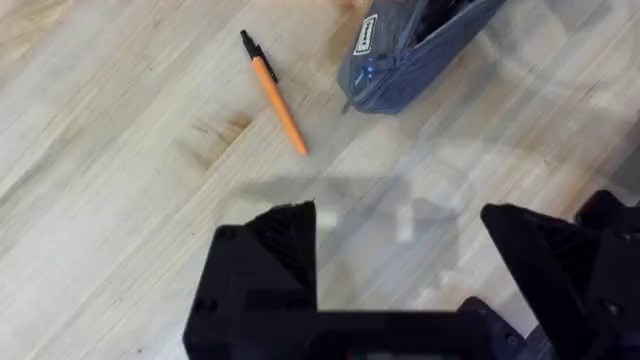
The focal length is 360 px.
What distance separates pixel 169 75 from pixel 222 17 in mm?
84

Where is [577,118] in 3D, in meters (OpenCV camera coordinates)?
(0.277, -0.069, 0.388)

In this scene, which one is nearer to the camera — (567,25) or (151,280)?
(151,280)

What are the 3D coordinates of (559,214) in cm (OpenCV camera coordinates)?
(25.4, 3.2, 38.1)

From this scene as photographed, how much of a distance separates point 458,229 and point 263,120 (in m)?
0.233

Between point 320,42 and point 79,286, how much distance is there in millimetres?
352

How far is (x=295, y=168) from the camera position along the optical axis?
379mm

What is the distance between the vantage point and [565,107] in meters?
0.388

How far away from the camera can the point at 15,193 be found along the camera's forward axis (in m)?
0.372

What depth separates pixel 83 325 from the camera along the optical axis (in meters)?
0.364

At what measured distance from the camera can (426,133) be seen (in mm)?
384

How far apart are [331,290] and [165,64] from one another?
0.960 feet

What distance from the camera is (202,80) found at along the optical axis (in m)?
0.383

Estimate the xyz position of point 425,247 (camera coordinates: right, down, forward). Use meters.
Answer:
(0.112, 0.066, 0.376)

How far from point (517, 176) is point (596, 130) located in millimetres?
100

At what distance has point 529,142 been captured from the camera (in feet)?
1.264

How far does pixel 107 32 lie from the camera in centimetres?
38.5

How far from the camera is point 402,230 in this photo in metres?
0.377

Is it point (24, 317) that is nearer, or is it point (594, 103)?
point (24, 317)

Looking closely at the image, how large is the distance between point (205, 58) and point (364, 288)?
0.957 ft

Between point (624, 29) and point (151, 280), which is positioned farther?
point (624, 29)
